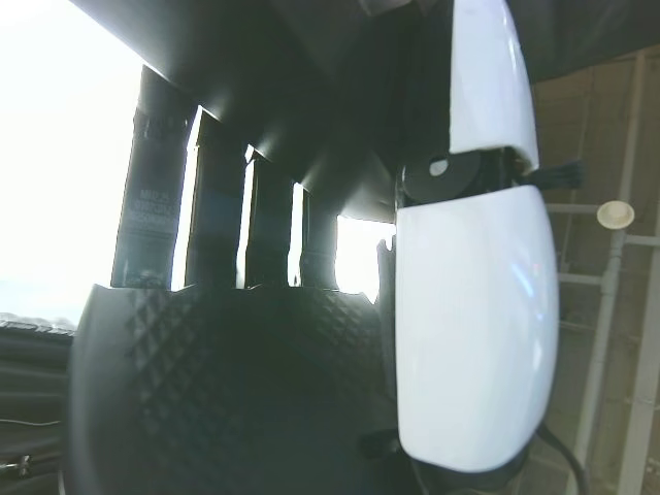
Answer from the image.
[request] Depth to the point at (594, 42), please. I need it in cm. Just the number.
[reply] 88.7
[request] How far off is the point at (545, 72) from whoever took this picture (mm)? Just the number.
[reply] 1015
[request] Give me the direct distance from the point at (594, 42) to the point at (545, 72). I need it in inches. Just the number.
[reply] 5.6
